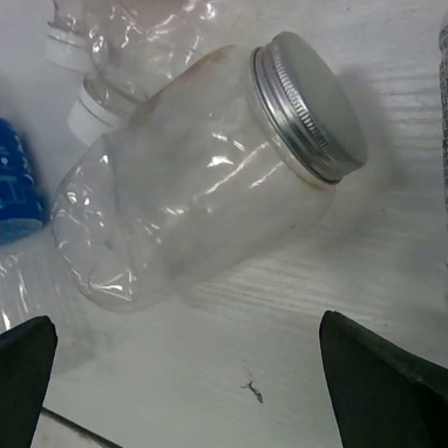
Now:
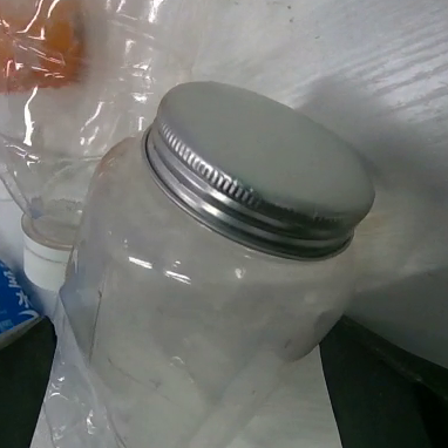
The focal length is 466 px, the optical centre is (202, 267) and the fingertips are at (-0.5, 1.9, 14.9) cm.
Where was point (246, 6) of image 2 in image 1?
out of view
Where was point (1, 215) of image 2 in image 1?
[22, 84]
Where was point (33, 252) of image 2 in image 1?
[86, 108]
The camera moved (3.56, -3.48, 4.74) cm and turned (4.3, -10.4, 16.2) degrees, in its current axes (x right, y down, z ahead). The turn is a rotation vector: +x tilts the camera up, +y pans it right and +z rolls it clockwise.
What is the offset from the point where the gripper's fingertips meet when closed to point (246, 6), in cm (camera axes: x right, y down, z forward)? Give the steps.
Match in image 1: out of view, so can't triangulate
Depth ~ 13.8 cm
Right of the camera = (x - centre x) * depth / focal length = (246 - 202) * 13.8 / 466 = 1.3 cm
Down from the camera = (y - centre y) * depth / focal length = (6 - 267) * 13.8 / 466 = -7.7 cm
Offset = (right, down, depth) - fingertips = (1.3, -7.7, 13.8) - (-0.5, 1.9, 14.9) = (1.8, -9.6, -1.1) cm
Between the fingers? no
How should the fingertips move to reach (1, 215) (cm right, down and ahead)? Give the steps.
Match in image 1: (22, 84)
Lens distortion: small
Without the rotation = (22, 84) rotated by (-4.3, 10.4, -16.2) degrees = (81, 173)
Shift in x = 81 - 1 = 80 px
Pixels from centre = 81 - 202 = -121 px
Depth = (focal length * move right - pixels from centre * move ahead) / shift = (466 * 3.56 - (-121) * 4.74) / 80 = (1658.96 - (-573.54)) / 80 = 2232.5 / 80 = 27.9 cm
Right of the camera = (x - centre x) * depth / focal length = (1 - 202) * 27.9 / 466 = -12.0 cm
Down from the camera = (y - centre y) * depth / focal length = (215 - 267) * 27.9 / 466 = -3.1 cm
Offset = (right, down, depth) - fingertips = (-12.0, -3.1, 27.9) - (-0.5, 1.9, 14.9) = (-11.5, -5.0, 13.0) cm
Between the fingers? no
